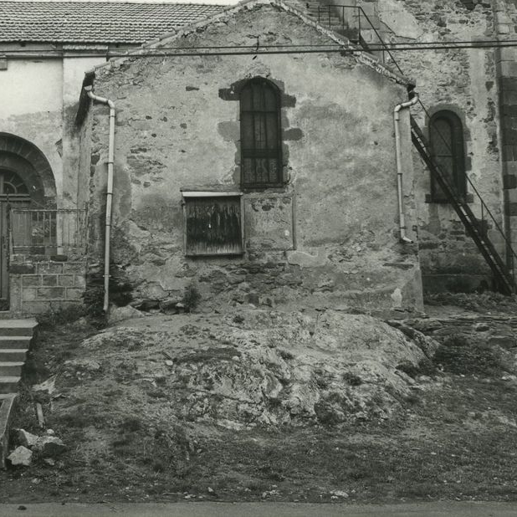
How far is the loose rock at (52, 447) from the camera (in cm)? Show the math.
Opposite edges: (35, 447), (66, 446)
True size ≈ 34.2 cm
Apparent size = √((66 - 35)² + (447 - 446)²) = 31 px
Focal length ≈ 810 px
Distance = focal length · true size / apparent size = 810 · 34.2 / 31 = 893.6 cm
